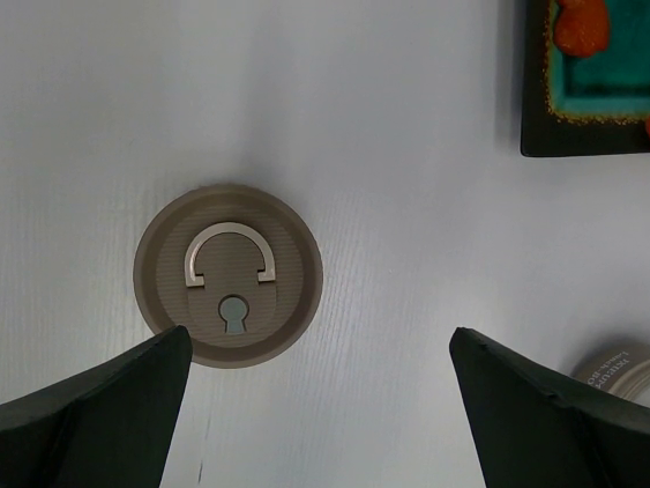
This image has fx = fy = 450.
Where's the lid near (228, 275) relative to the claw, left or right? Left.
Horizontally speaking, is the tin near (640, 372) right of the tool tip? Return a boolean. True
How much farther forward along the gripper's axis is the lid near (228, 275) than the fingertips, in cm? 10.0 centimetres.
